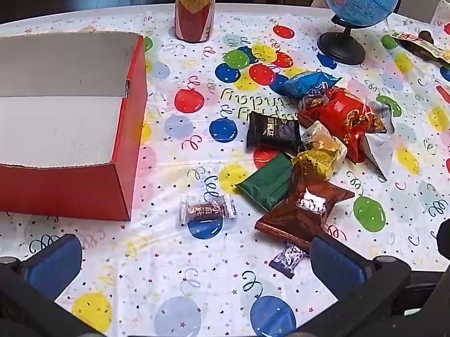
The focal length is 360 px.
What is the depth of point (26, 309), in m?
0.068
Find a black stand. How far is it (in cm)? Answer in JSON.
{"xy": [337, 45], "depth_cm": 61.9}
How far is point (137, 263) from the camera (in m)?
0.358
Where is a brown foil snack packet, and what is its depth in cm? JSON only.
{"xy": [297, 218], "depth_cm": 35.6}
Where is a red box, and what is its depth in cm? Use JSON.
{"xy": [23, 123], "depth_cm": 47.6}
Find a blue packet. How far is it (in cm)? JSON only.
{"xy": [305, 84], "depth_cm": 48.9}
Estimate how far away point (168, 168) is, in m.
0.436
